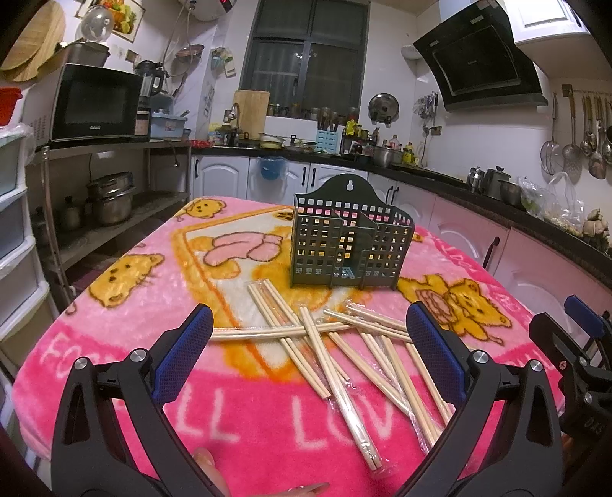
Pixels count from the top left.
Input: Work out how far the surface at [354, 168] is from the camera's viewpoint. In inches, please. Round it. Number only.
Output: 61
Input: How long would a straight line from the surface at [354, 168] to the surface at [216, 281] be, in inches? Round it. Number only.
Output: 56
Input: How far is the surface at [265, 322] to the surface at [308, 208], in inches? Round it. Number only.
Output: 7
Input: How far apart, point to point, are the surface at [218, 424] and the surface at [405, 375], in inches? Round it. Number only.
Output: 7
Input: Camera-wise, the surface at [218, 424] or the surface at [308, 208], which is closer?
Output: surface at [218, 424]
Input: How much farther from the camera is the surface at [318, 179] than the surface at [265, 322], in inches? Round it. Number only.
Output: 51
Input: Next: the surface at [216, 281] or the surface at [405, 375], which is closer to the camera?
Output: surface at [405, 375]
